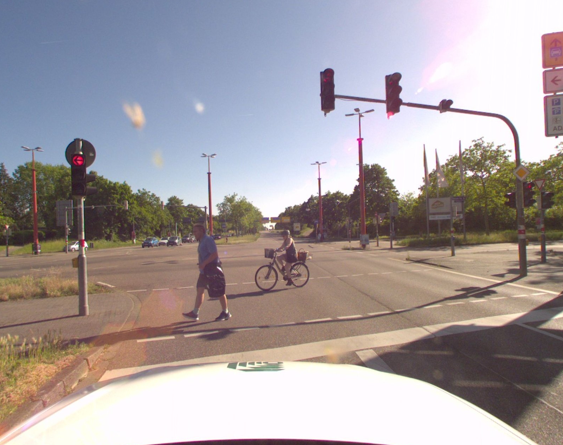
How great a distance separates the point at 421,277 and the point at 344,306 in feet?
18.4

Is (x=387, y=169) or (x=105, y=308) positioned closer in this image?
(x=105, y=308)

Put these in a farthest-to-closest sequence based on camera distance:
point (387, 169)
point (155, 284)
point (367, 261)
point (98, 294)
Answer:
point (387, 169)
point (367, 261)
point (155, 284)
point (98, 294)

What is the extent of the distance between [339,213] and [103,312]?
7003cm

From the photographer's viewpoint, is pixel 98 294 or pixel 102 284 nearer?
pixel 98 294

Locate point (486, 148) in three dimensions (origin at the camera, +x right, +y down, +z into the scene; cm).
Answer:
(2108, -752, 3791)

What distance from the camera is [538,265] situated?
592 inches

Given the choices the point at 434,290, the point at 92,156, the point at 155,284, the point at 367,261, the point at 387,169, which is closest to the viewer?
the point at 92,156

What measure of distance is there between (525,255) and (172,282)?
60.3ft

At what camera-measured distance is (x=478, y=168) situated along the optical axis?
122 ft

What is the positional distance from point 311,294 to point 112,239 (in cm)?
6659

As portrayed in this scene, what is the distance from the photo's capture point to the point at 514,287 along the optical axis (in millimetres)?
9807

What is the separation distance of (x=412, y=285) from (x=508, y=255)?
12579 millimetres

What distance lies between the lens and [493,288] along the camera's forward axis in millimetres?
9527

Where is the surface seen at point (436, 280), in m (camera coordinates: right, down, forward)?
(4.88, 1.83, 11.37)

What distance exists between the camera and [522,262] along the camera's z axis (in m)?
16.3

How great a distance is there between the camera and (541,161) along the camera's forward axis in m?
47.5

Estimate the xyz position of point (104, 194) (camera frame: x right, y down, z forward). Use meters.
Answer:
(-33.65, -5.30, 62.17)

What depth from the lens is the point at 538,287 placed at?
32.2 feet

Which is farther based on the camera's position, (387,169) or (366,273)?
(387,169)

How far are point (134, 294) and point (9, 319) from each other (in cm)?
309

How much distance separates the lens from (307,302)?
7.76 metres

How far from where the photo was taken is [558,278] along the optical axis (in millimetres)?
11383
